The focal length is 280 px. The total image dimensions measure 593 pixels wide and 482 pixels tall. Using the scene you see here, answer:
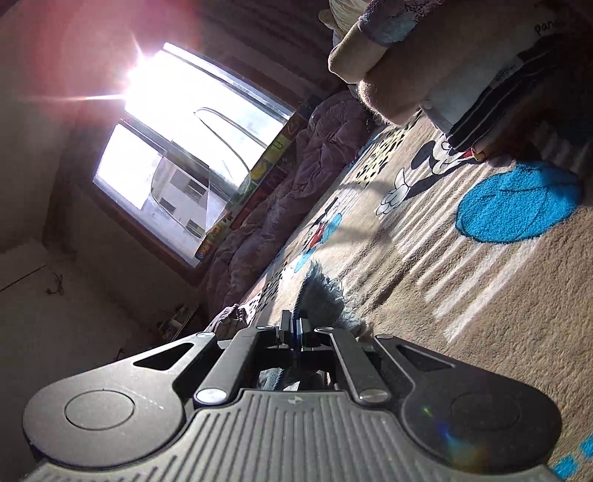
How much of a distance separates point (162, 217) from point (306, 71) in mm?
1477

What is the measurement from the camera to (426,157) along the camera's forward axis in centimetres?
36.3

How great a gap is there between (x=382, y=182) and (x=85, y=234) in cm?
258.4

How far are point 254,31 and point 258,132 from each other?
726 mm

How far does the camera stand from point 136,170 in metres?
1.876

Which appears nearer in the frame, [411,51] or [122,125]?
[411,51]

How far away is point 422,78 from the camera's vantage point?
0.575 ft

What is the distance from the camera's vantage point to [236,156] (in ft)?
5.397

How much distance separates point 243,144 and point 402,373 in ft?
5.919

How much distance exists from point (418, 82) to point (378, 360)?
0.213m

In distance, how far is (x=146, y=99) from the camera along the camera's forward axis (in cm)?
168.7

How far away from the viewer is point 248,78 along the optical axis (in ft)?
5.041

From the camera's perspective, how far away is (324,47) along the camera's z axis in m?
1.372

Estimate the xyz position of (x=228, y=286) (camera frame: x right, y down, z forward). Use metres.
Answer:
(-0.387, 0.218, 1.623)

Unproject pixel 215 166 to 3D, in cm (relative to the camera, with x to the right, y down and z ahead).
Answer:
(-54.1, -58.8, 181.8)

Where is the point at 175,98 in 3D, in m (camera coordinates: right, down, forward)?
(-0.868, -1.117, 1.680)

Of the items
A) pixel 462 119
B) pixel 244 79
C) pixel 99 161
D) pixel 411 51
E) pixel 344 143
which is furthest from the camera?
pixel 99 161

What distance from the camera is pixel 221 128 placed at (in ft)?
5.448

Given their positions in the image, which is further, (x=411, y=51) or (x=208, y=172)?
(x=208, y=172)

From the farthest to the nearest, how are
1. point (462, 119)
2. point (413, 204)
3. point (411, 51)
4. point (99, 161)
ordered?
point (99, 161) > point (413, 204) > point (462, 119) > point (411, 51)

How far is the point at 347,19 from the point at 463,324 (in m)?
0.713

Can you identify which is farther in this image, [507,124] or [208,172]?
[208,172]

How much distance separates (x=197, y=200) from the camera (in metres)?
1.900
